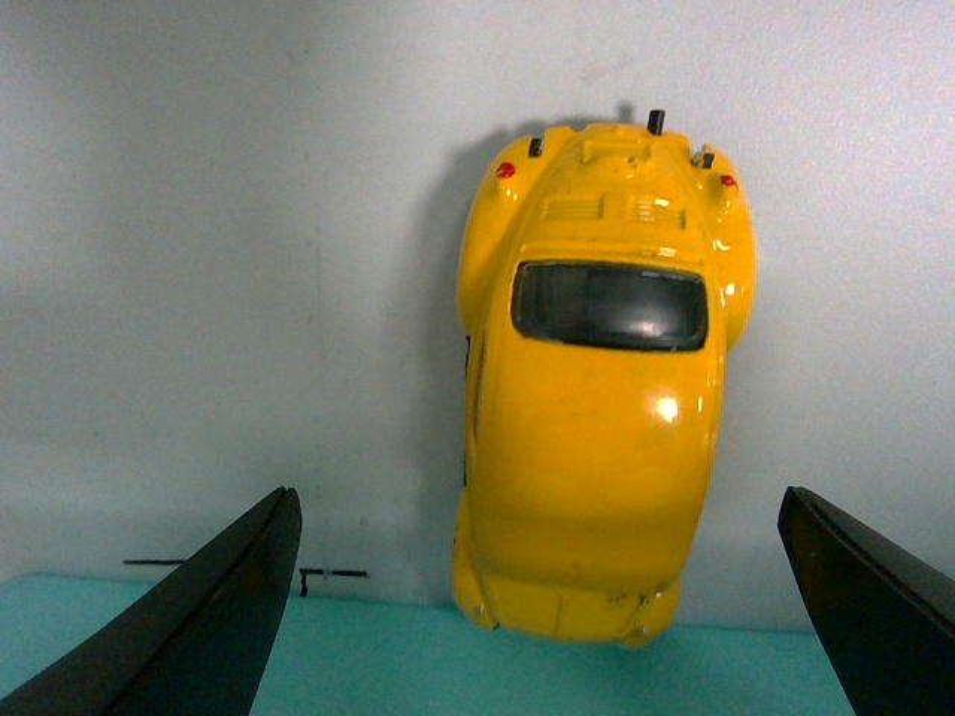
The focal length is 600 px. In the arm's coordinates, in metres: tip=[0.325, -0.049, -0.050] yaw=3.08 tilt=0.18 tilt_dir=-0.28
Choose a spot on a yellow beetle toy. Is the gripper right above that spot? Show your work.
Yellow beetle toy: pixel (597, 433)
Going straight down, the gripper lands at: (529, 491)
Error right in the picture ≈ 0.009 m
Error up in the picture ≈ 0.022 m
Picture right, in the arm's axes = (cos(yaw), sin(yaw)) = (cos(3.08), sin(3.08)) = (-0.998, 0.062)
Picture up, in the arm's axes = (-sin(yaw), cos(yaw)) = (-0.062, -0.998)
Move = error right * picture right + error up * picture up = 0.009 * (-0.998, 0.062) + 0.022 * (-0.062, -0.998) = (-0.010, -0.021) m
Target = tip + move = (0.325, -0.049) + (-0.010, -0.021) = (0.315, -0.070) m
Distance to move = sqrt((-0.010)^2 + (-0.021)^2) = 0.023 m
Lined up (within 0.02 m)? 0.023 >= 0.02, so no
